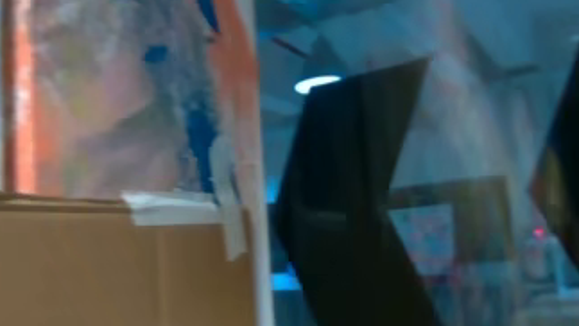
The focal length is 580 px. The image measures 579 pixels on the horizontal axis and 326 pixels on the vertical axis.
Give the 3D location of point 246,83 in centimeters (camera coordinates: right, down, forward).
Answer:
(-7.5, -13.5, 101.4)

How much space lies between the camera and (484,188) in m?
0.83

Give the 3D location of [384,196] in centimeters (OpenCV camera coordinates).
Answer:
(14.6, 5.3, 90.6)

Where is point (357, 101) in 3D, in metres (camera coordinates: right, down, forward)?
(0.108, -0.097, 0.952)

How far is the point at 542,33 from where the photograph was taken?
0.82 metres

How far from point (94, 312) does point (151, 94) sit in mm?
311

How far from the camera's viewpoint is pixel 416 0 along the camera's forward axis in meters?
0.92

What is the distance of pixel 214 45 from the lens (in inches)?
37.35

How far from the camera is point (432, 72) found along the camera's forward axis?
0.89m

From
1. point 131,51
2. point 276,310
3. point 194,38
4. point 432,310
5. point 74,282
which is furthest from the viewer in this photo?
point 276,310

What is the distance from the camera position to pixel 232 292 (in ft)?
2.90

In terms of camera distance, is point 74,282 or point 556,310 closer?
point 74,282

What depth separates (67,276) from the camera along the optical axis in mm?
634

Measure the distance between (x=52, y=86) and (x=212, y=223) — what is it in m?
0.31

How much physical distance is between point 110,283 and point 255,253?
313 mm

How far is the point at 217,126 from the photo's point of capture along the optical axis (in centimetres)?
92.5

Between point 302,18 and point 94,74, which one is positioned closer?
point 94,74

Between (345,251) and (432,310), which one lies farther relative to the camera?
(345,251)

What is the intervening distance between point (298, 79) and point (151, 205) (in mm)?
371

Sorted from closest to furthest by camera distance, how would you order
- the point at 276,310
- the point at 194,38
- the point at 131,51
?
the point at 131,51 → the point at 194,38 → the point at 276,310

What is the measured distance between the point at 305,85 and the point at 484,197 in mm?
353

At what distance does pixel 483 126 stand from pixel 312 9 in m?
0.36

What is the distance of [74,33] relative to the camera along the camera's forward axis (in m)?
0.71
